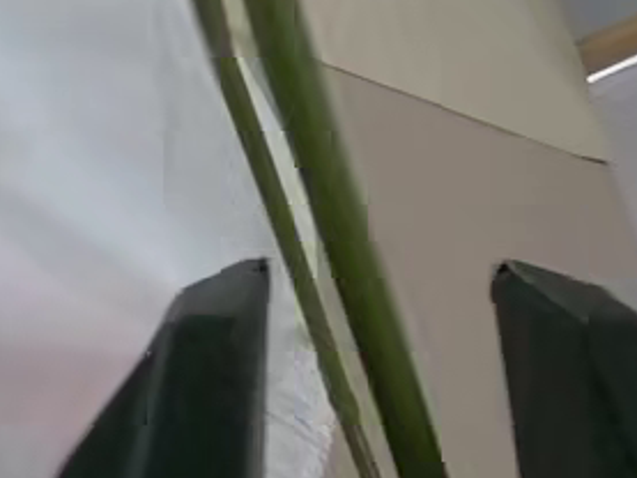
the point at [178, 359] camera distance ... 3 inches
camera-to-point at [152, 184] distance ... 9 inches
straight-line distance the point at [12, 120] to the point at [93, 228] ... 1 inch
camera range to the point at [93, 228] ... 8 inches
